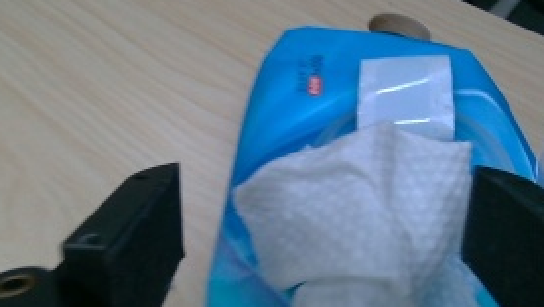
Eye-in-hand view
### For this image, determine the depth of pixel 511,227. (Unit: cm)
8.1

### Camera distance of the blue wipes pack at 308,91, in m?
0.193

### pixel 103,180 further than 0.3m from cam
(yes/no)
No

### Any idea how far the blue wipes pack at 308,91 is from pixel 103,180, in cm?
11.6

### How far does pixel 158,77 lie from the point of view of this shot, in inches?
10.9

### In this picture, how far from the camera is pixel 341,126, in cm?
18.0

